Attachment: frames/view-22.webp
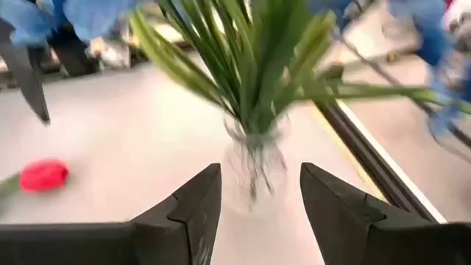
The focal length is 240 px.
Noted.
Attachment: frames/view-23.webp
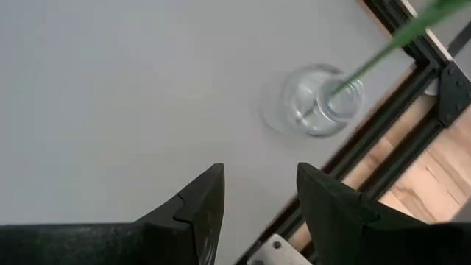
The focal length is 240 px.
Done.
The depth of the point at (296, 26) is 28.2 centimetres.
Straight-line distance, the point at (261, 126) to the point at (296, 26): 12.5 centimetres.
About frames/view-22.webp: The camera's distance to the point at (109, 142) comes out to 35.4 centimetres.
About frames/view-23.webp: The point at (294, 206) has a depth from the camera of 29.4 centimetres.
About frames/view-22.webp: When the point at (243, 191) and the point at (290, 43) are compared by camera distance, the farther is the point at (243, 191).
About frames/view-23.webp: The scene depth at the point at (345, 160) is 29.0 centimetres.
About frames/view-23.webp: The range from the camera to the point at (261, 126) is 28.4 centimetres.
